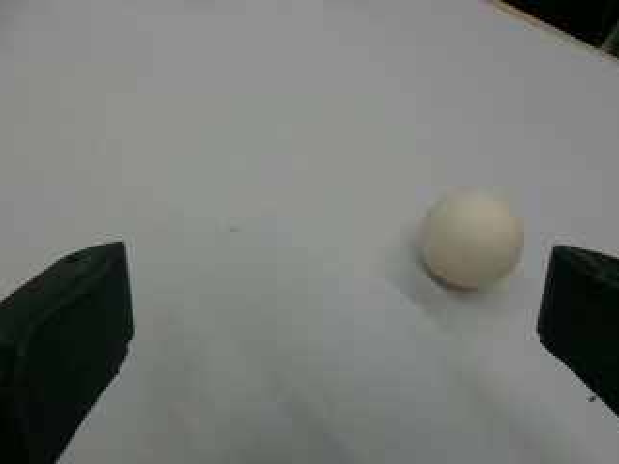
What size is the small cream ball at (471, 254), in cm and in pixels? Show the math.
Actual size ~ 3.8 cm
Opposite edges: (471, 192), (471, 289)
Apparent size = 289 - 192 = 97 px
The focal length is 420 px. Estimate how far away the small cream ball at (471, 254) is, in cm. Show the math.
Depth = focal length * actual size / apparent size = 420 * 3.8 / 97 = 16.5 cm
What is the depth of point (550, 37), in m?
0.379
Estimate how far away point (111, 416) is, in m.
0.126
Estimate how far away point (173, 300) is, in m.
0.154
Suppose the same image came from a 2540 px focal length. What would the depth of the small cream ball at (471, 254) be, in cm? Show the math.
Depth = focal length * actual size / apparent size = 2540 * 3.8 / 97 = 99.5 cm
